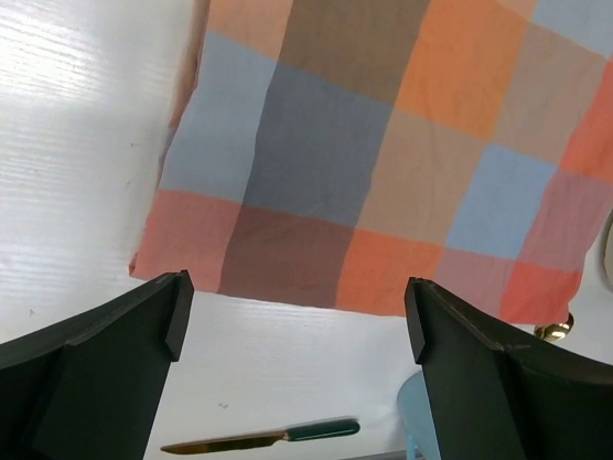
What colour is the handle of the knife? Dark green
Please tell me the depth of the knife at column 264, row 438 as seen from the camera. Give it in millimeters. Answer in a sentence. The distance from the camera to the knife at column 264, row 438 is 409 mm.
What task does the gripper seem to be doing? Handling or arranging a cloth
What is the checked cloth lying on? A white surface
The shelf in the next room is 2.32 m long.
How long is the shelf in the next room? The shelf in the next room is 2.32 m long.
